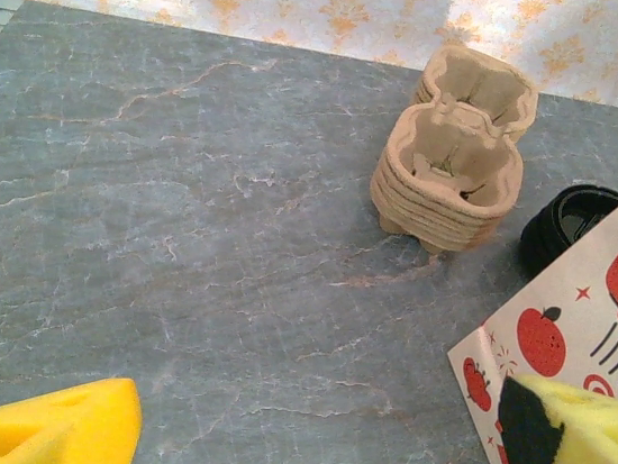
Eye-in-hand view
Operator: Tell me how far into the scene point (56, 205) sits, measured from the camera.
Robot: 0.357 metres
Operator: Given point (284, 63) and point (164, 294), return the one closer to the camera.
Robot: Point (164, 294)
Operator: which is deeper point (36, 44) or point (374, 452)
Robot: Point (36, 44)
